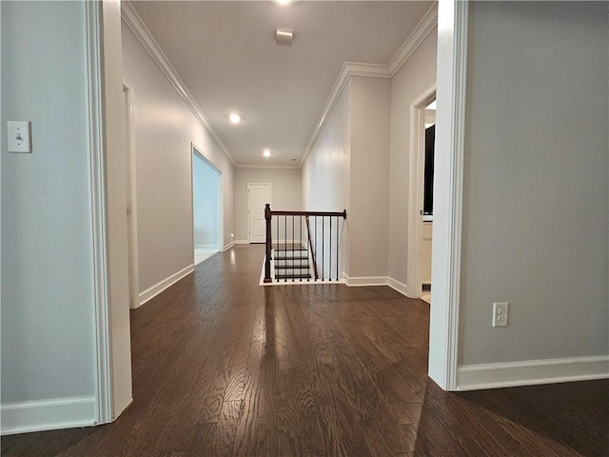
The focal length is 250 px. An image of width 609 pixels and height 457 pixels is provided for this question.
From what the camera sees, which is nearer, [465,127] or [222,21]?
[465,127]

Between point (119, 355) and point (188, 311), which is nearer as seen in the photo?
point (119, 355)

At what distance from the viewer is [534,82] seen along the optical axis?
3.85 feet

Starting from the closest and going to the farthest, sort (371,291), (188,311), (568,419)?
(568,419), (188,311), (371,291)

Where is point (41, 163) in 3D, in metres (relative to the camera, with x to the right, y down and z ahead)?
(-0.96, -0.24, 0.92)

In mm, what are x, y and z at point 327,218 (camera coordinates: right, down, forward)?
(418, -179, 4527)

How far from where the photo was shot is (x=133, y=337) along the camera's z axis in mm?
1683

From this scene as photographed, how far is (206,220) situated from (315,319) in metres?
6.36

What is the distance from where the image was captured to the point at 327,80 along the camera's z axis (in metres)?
3.22

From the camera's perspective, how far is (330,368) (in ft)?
4.38

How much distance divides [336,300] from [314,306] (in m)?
0.28

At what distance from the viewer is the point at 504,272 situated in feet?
3.91

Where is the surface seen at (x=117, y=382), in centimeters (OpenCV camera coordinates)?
(-75, 61, 101)

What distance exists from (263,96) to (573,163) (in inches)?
136

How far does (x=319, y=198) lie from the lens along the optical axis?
196 inches

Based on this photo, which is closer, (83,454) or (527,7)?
(83,454)

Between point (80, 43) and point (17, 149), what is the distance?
445 mm

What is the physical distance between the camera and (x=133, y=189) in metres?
2.19

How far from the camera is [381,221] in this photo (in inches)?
119

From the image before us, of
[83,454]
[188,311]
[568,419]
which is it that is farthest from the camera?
[188,311]

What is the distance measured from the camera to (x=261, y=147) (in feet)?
20.6

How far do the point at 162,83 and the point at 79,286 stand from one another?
2.70 metres

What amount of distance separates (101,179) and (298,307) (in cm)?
176
